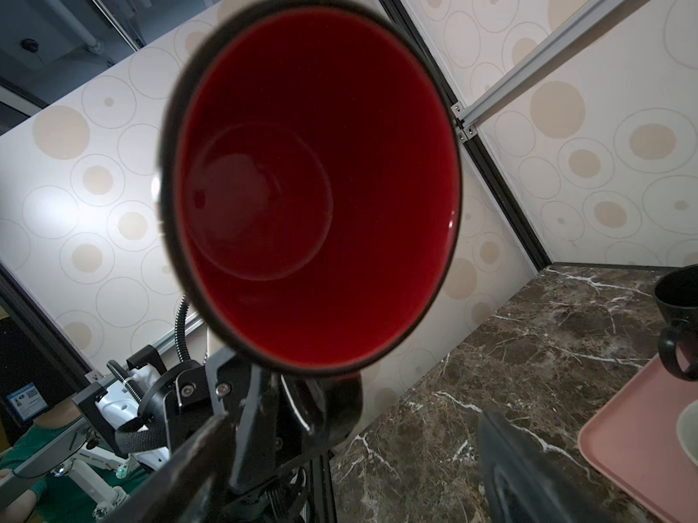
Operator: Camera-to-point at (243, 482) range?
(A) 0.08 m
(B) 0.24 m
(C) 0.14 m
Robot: C
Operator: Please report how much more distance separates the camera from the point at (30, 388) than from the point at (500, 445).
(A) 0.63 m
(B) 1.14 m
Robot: A
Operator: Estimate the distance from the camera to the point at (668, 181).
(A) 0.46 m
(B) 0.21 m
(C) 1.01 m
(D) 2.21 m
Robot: A
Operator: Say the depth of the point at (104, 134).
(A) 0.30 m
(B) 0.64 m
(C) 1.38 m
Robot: B
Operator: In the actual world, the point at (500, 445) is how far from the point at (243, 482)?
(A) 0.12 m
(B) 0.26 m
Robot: A
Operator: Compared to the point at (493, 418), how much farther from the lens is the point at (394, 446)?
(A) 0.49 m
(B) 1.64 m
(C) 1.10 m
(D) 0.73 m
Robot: A
